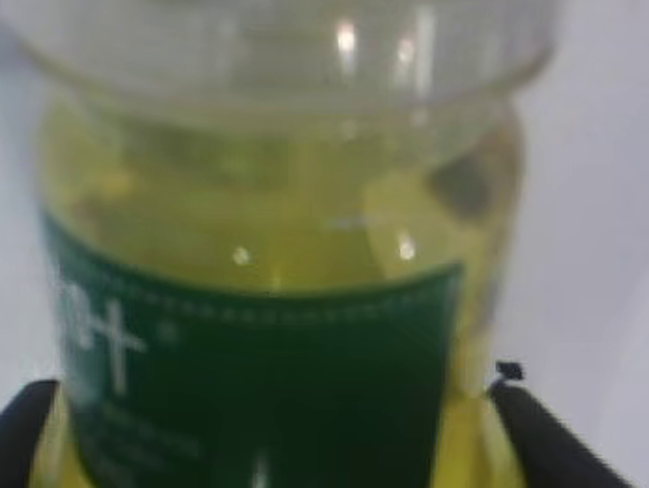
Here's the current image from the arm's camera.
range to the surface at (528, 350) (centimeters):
14.1
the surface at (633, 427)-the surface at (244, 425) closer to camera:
surface at (244, 425)
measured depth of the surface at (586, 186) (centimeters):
12.6
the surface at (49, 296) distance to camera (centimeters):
12.2
